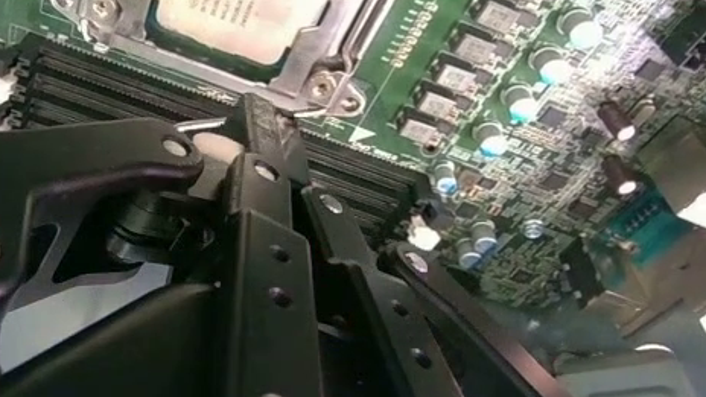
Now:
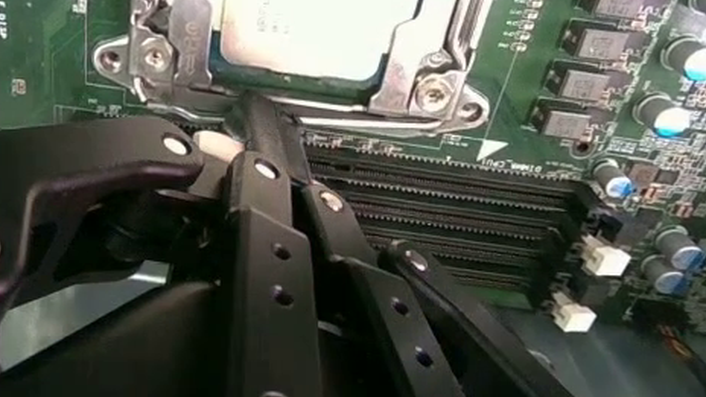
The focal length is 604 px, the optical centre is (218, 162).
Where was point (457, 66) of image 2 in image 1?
[344, 68]
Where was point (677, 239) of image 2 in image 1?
[485, 230]
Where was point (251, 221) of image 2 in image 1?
on the gripper
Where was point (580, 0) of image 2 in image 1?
[449, 39]
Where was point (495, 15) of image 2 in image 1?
[382, 35]
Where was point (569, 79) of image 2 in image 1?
[426, 98]
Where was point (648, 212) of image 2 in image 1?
[469, 206]
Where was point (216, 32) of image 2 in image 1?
[155, 0]
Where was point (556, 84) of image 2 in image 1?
[417, 98]
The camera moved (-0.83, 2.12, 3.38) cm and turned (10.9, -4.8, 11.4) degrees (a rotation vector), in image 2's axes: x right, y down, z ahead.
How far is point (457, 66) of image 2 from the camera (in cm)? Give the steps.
Match in image 1: (344, 68)
Lens distortion: small
With the camera's turn undone = (344, 68) rotated by (-10.9, 4.8, -11.4) degrees = (385, 154)
Shift in y = 154 - 66 = 88 px
Pixels from centre = 154 - 162 = -8 px
Depth = (focal length * move down - pixels from centre * move ahead) / shift = (604 * 2.12 - (-8) * 3.38) / 88 = (1280.48 - (-27.04)) / 88 = 1307.52 / 88 = 14.9 cm
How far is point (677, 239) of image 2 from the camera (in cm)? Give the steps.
Match in image 1: (485, 230)
Lens distortion: too large to triangulate
Estimated depth ≈ 16.6 cm
